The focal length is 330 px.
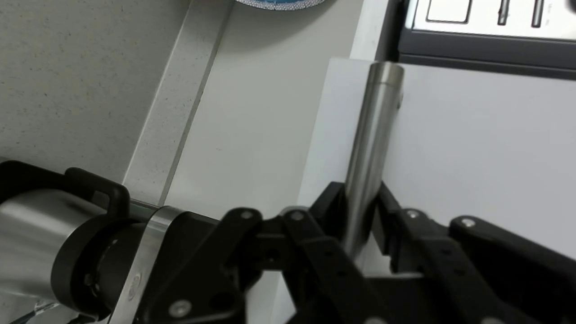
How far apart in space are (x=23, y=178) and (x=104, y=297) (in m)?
0.233

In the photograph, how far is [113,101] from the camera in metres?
0.686

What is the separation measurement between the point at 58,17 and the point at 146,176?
351 millimetres

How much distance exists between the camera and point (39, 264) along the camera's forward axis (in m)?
0.425

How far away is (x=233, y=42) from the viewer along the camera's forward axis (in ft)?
2.679

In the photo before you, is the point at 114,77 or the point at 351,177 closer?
the point at 351,177

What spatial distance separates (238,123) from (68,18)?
1.173 ft

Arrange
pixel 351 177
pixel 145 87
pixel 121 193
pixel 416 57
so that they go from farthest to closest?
pixel 145 87 → pixel 121 193 → pixel 416 57 → pixel 351 177

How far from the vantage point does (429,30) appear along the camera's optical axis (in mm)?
235

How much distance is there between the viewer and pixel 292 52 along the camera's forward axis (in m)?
0.771

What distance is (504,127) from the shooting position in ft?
0.584

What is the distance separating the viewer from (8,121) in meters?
0.502

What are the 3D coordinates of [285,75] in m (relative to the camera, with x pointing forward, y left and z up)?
(0.759, 0.011, 0.201)

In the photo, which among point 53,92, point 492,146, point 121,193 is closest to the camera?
point 492,146

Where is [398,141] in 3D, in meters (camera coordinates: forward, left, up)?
(0.190, -0.062, 0.012)

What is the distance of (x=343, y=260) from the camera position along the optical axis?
9.2 centimetres

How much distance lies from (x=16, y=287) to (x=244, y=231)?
1.638 feet

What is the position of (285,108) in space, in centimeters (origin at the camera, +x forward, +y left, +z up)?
(73.8, 1.3, 12.3)

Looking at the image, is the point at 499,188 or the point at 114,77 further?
the point at 114,77

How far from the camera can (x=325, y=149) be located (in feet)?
0.633

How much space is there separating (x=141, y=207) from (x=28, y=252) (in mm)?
150

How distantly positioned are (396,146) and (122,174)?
0.719m
